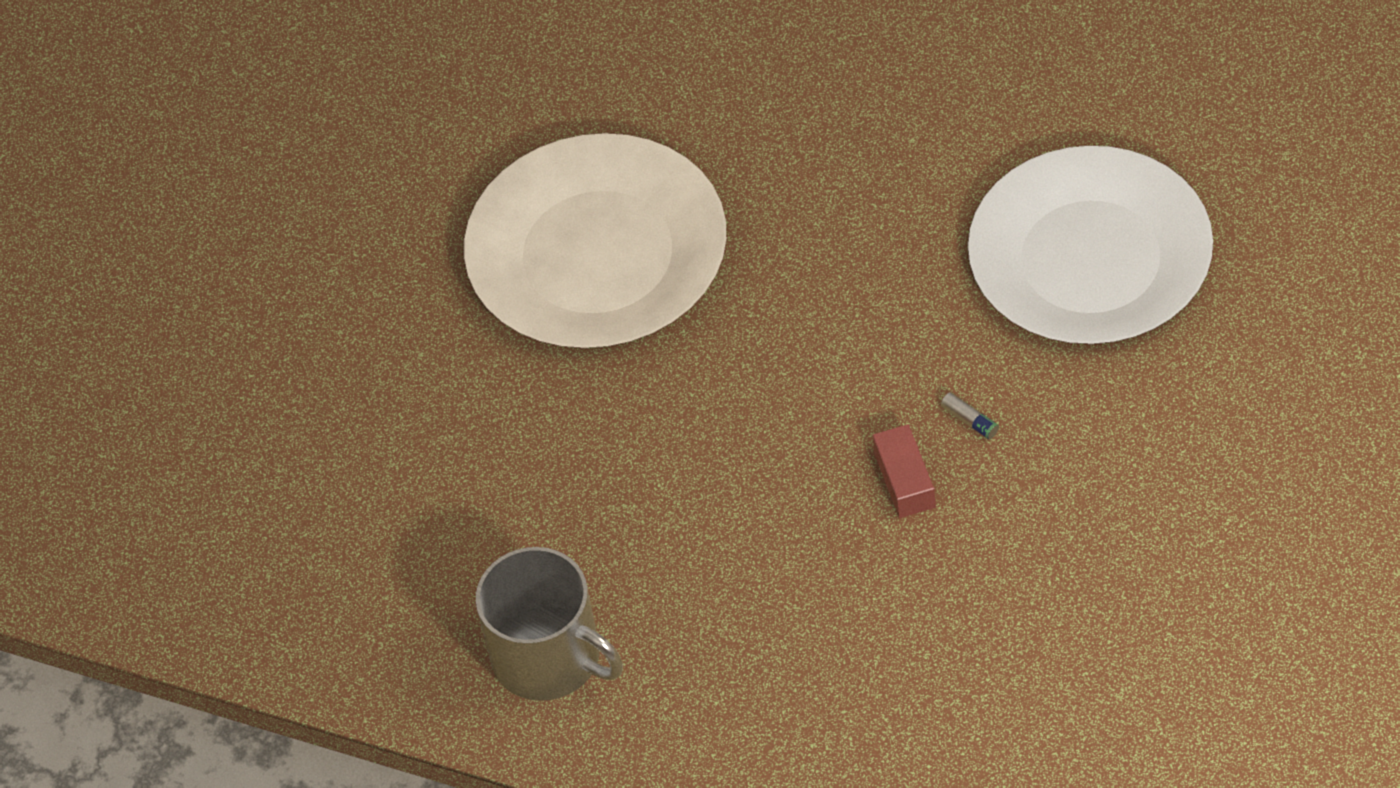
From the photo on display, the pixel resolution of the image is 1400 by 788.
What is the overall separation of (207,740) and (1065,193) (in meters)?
1.201

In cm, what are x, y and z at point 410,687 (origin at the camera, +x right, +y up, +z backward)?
(-22.7, -23.0, -347.0)

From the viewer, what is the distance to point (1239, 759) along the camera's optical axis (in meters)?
3.368

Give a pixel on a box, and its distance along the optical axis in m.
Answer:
[904, 471], 3.507 m

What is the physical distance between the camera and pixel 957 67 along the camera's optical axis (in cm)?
376.5

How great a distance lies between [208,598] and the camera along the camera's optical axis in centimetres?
353.4

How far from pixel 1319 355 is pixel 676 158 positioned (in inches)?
22.21

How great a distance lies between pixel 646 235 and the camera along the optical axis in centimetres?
369.1

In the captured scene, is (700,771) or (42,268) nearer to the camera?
(700,771)

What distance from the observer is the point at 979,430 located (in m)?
3.546

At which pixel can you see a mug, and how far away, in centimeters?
(541, 625), 348.6 centimeters

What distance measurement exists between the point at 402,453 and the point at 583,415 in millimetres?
150

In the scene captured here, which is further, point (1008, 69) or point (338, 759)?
point (338, 759)

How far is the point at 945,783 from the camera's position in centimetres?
337.9

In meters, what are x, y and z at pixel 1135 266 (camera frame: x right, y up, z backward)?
(0.357, 0.105, -3.628)

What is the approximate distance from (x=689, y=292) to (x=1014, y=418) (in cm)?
29.2

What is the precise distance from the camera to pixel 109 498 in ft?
11.799

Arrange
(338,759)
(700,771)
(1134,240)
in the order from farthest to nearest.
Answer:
(338,759) → (1134,240) → (700,771)

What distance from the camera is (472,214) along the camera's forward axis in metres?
3.697
